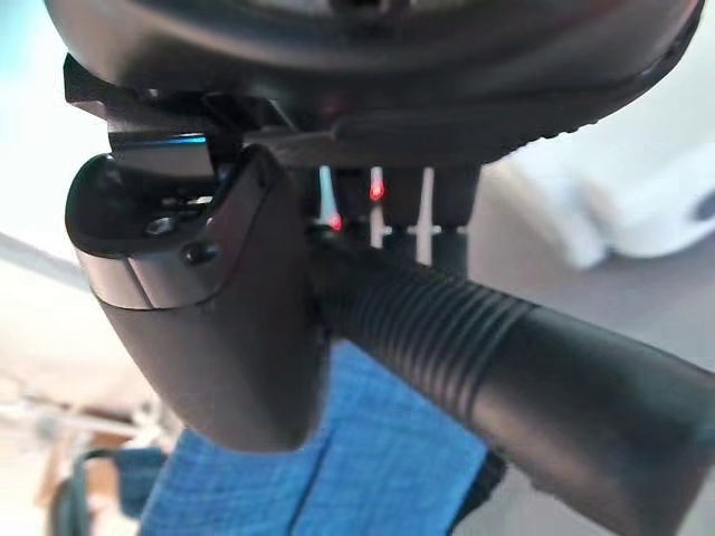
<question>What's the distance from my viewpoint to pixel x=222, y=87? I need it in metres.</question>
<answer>Roughly 0.05 m from the viewpoint.</answer>
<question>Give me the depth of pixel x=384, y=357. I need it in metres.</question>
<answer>0.08 m or so.</answer>
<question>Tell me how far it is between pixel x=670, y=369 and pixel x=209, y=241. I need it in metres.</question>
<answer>Approximately 0.08 m.</answer>
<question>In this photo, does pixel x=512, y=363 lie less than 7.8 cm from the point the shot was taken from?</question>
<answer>yes</answer>
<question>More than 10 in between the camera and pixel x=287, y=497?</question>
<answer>no</answer>
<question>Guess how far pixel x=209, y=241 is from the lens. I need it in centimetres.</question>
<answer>I'd say 5 cm.</answer>
